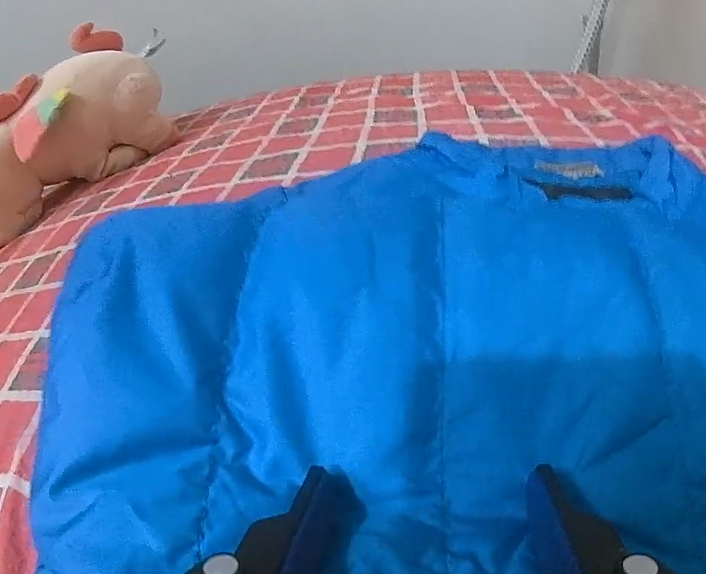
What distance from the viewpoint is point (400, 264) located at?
0.154m

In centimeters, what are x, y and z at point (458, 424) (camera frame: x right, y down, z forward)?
(2.7, 3.5, 11.5)

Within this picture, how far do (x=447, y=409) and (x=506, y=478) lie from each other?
0.024m

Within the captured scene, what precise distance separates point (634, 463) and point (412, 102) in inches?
17.08

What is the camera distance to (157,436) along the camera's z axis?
0.388ft

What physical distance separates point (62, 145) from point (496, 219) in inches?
18.25

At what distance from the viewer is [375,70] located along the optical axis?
932mm

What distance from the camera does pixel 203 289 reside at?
153mm

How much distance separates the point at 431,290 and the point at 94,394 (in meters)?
0.111

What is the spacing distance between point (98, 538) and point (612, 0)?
3.676ft

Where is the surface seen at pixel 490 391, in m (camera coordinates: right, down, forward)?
(0.037, 0.028, 0.120)

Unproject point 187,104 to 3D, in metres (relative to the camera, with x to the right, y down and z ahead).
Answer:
(-0.403, -0.442, 1.015)

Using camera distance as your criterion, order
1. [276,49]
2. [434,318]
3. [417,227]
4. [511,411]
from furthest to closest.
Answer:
[276,49]
[417,227]
[434,318]
[511,411]

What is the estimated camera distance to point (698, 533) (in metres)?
0.078

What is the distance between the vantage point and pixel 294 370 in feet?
0.432

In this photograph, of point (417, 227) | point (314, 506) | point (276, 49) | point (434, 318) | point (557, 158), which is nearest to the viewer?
point (314, 506)

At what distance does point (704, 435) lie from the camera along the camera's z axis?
9.5cm

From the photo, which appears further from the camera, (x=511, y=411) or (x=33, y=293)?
(x=33, y=293)

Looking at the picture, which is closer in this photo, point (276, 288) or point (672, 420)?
point (672, 420)

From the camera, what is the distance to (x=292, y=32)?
0.900m

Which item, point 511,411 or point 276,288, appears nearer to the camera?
point 511,411

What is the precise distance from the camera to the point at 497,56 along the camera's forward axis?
87.0 cm

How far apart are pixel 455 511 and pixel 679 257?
0.120 m
